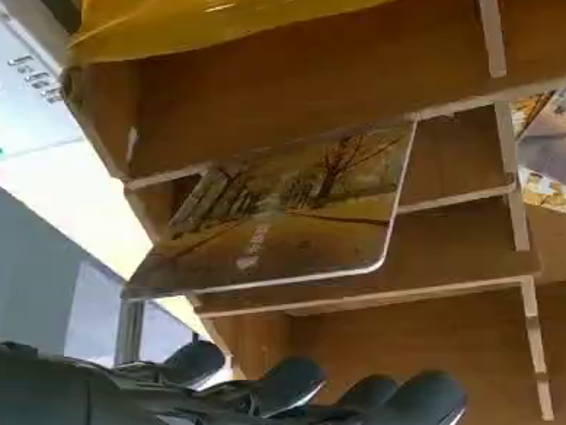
Depth estimate for pixel (x=0, y=242), please.
A) 608 mm
B) 1332 mm
B
How far back from the lens is pixel (x=383, y=6)?
A) 64 mm
B) 167 mm
C) 104 mm
D) 40 mm
B
What depth would a depth sensor at the camera report for pixel (x=504, y=363)?
A) 233 mm
B) 118 mm
A
